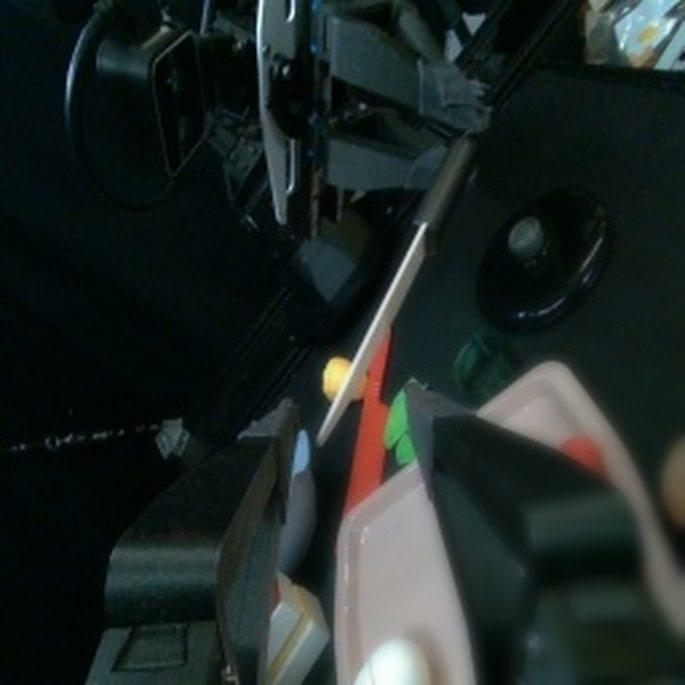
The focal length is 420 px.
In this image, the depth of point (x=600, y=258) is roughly 33.0 centimeters.
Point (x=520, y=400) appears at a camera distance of 32.8 centimeters.
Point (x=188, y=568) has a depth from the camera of 7.0 centimeters.
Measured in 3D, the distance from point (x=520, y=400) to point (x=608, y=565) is 27.3 centimeters.
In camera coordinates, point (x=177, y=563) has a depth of 7.0 centimeters.
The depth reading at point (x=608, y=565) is 7.2 centimeters.
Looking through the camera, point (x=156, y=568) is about 7.0 centimeters away.
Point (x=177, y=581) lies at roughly 6.9 centimeters from the camera.
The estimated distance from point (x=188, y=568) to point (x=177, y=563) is 0.2 centimeters.
